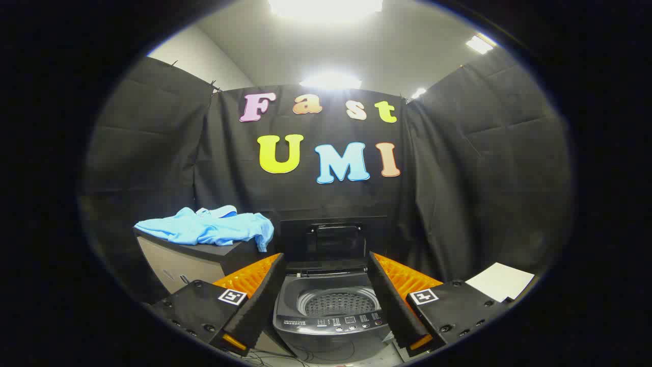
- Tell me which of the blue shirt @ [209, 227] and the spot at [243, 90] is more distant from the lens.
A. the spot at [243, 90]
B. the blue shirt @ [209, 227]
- A. the spot at [243, 90]
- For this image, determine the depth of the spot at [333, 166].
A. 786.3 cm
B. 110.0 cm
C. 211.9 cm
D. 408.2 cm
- B. 110.0 cm
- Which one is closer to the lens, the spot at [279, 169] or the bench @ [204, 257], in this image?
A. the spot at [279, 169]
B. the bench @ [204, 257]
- B. the bench @ [204, 257]
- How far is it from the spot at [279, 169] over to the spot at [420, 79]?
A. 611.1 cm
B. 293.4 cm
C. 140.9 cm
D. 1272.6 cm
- B. 293.4 cm
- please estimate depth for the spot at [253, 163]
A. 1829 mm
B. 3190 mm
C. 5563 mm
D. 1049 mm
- D. 1049 mm
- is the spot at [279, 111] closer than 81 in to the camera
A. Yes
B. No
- A. Yes
